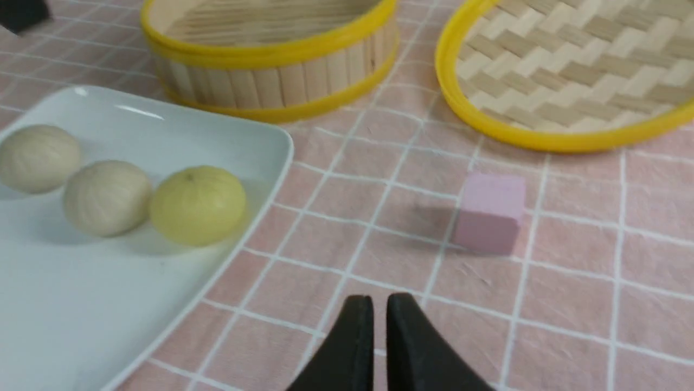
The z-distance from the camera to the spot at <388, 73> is 43.4 centimeters.
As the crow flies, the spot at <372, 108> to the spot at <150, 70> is 22.7 centimeters.
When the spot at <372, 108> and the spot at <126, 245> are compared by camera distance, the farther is the spot at <372, 108>.
